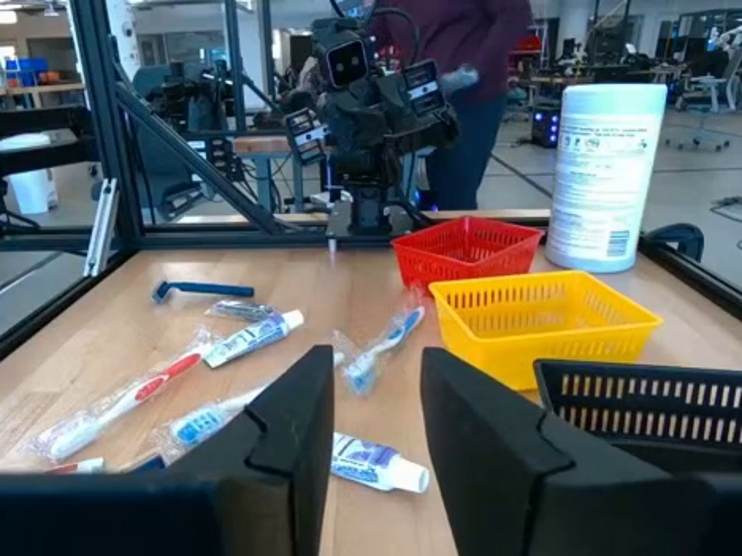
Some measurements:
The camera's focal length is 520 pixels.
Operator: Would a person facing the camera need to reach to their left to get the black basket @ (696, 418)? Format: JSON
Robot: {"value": "yes"}
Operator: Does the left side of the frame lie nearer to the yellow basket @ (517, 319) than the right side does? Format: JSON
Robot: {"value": "no"}
